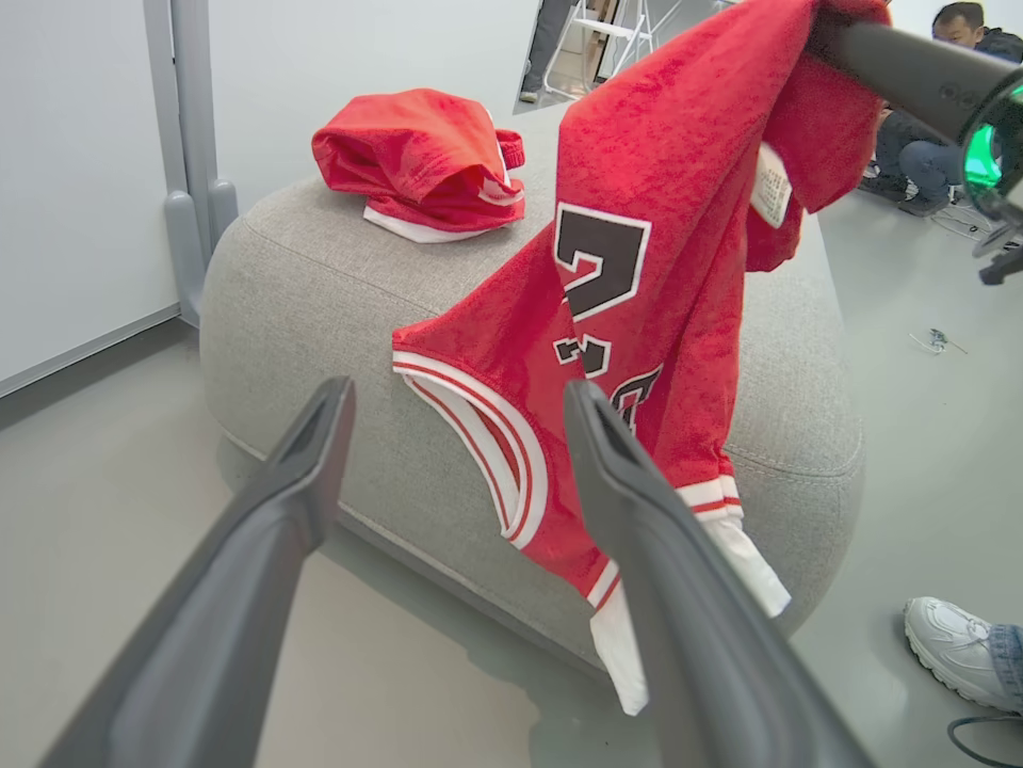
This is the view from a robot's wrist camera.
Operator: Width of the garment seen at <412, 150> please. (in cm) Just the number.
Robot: 11.7
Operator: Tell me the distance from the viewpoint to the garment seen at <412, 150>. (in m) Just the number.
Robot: 0.362
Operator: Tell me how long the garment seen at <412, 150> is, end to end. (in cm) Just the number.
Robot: 17.4
